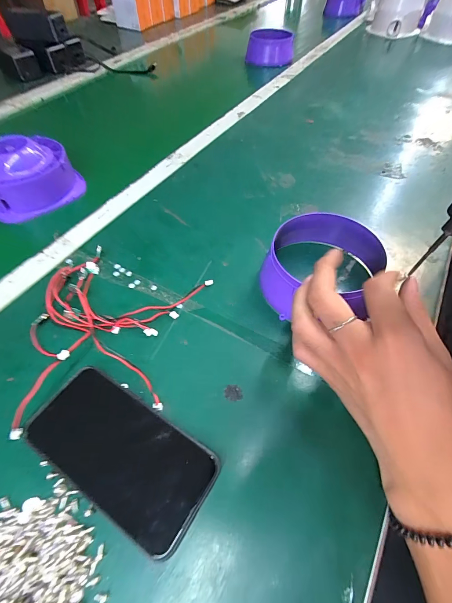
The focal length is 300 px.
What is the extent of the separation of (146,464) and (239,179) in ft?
1.280

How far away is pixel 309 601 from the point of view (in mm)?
189

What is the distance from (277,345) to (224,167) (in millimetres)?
310

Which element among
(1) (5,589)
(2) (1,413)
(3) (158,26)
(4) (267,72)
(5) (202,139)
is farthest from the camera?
(3) (158,26)

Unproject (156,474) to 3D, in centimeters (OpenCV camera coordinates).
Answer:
(-5.1, 12.7, 21.8)

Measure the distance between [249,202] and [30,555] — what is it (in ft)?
1.356

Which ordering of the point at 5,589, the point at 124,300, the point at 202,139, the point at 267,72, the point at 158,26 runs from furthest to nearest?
the point at 158,26 > the point at 267,72 > the point at 202,139 > the point at 124,300 > the point at 5,589

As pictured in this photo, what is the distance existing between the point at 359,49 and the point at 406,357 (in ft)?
3.673

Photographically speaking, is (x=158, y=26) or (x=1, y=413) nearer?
(x=1, y=413)

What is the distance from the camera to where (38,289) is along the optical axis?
33.3cm

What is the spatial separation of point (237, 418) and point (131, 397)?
90mm

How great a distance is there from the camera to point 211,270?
34.2 centimetres

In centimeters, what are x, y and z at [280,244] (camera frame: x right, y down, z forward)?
(6.5, -6.7, 35.6)

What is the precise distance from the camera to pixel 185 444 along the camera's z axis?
230 mm

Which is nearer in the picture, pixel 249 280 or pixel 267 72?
pixel 249 280

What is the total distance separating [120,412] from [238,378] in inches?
4.06

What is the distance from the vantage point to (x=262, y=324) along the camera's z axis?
0.992 feet

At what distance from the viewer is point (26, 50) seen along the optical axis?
65.5 centimetres

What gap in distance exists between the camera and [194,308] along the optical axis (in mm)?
315

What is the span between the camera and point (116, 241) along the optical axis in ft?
1.203

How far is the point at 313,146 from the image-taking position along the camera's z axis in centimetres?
51.1

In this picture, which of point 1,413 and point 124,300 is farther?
point 124,300

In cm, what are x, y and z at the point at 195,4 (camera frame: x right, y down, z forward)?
(-10.7, -105.8, 106.2)
